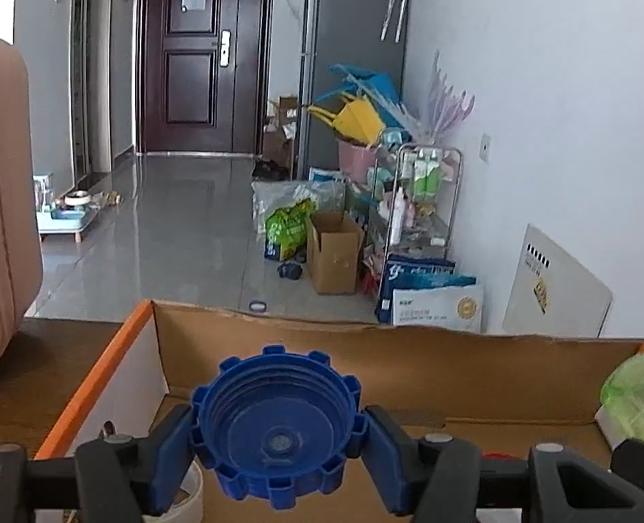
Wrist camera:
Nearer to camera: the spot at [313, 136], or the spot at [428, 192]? the spot at [428, 192]
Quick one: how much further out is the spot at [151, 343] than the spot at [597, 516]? approx. 0.22 m
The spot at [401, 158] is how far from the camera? approx. 1.76 m
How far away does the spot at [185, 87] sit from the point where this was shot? approx. 4.17 m
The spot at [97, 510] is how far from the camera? approx. 0.07 m
